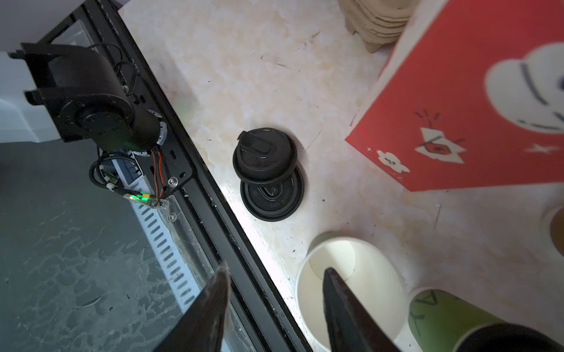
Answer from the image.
Q1. If one arm comes in from the left edge of the photo and another from the right, which arm is nearer to the black lid at column 498, row 338, right or left?
A1. Right

Q2. If the robot grabbed the black lid at column 498, row 338 when it meant to grab the cup at column 351, row 264, did it err to the right or left?
A2. Right

